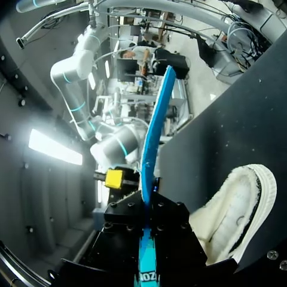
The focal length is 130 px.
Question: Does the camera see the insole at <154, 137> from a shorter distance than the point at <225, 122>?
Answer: yes

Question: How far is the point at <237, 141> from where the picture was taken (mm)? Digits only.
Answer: 176

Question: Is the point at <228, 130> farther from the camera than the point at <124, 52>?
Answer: no

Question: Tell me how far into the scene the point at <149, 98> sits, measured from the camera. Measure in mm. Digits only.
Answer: 2126

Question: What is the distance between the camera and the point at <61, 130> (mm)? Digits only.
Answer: 2993

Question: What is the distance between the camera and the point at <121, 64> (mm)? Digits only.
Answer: 1857

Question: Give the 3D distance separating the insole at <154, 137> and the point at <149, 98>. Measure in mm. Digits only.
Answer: 2187

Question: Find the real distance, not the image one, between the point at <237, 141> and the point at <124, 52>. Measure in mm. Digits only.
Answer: 2934

